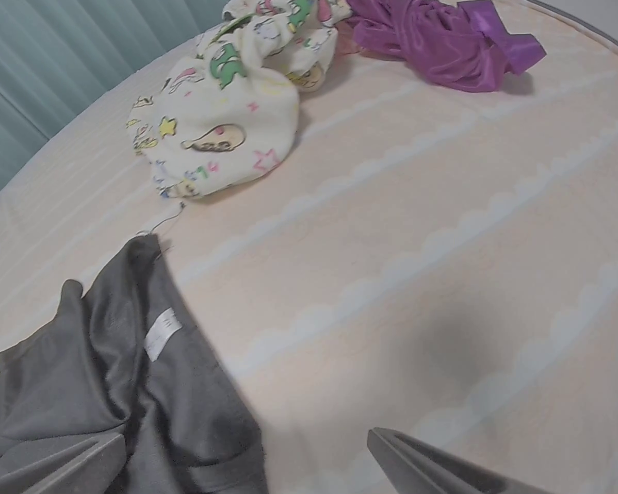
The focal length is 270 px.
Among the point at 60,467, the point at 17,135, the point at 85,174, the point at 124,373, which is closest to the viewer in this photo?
the point at 60,467

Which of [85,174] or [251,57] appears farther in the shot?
[85,174]

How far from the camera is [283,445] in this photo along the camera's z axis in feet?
0.335

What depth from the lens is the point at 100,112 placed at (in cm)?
62.8

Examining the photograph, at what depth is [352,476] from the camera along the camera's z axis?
91 mm

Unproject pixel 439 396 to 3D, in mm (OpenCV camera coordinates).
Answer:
(62, 62, 106)

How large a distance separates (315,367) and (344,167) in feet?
0.475

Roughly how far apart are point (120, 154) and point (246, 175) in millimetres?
285

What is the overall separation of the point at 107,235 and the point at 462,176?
1.044ft

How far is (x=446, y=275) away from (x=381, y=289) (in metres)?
0.036

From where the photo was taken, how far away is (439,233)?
0.159m

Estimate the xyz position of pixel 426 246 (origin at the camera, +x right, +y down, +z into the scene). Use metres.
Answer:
(0.068, -0.002, 0.155)

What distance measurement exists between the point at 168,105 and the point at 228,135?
0.071m

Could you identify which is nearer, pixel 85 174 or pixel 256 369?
pixel 256 369

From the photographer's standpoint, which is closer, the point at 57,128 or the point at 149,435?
the point at 149,435

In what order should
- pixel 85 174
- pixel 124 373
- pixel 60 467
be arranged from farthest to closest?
pixel 85 174 > pixel 124 373 > pixel 60 467

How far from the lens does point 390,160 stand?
0.664ft

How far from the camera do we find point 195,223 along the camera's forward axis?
0.204 m

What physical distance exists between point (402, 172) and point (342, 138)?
6.3 centimetres

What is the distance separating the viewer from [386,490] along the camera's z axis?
0.085 m

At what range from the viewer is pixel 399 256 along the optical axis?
0.154m

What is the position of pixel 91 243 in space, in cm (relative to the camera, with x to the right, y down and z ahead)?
(-23.0, -1.5, 23.0)

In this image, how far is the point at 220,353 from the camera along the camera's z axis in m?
0.136
